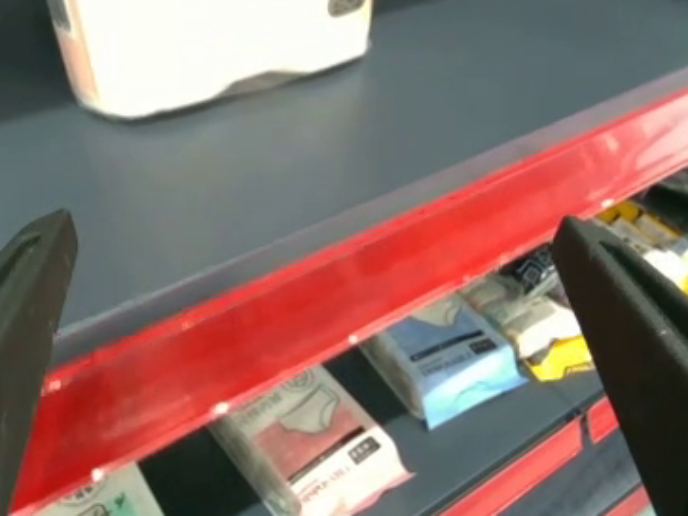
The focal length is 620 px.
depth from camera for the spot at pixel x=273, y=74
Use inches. 12.0 in
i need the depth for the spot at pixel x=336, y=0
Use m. 0.301 m
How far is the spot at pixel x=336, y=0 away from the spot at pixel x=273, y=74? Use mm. 46 mm
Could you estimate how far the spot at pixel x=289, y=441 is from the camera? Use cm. 59.6 cm
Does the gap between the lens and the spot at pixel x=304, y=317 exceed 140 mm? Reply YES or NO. YES
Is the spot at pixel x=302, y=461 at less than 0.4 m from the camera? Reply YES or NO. NO
